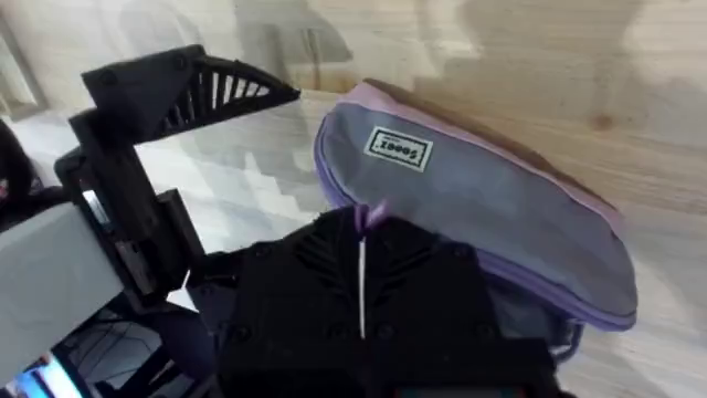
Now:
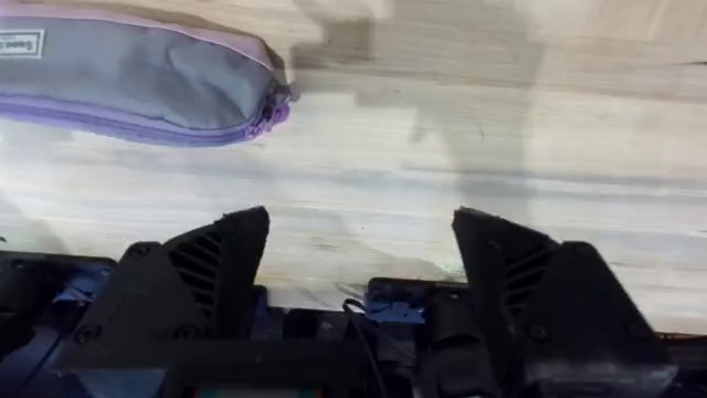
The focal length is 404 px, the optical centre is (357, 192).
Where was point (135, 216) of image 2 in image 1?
hidden
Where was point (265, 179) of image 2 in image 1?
hidden
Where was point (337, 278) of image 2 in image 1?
out of view
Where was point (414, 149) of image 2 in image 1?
out of view
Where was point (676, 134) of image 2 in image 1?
out of view
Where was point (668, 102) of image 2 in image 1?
out of view
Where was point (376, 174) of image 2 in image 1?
out of view
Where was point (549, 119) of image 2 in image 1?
out of view
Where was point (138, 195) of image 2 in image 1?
hidden
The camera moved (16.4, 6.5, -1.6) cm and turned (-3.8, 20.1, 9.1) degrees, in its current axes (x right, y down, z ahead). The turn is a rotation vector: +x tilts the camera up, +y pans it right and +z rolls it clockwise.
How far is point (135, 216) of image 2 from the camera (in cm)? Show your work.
Match in image 1: hidden, so can't triangulate
Depth ≈ 42.2 cm
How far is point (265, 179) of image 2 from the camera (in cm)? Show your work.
Match in image 1: hidden, so can't triangulate
Depth ≈ 39.3 cm
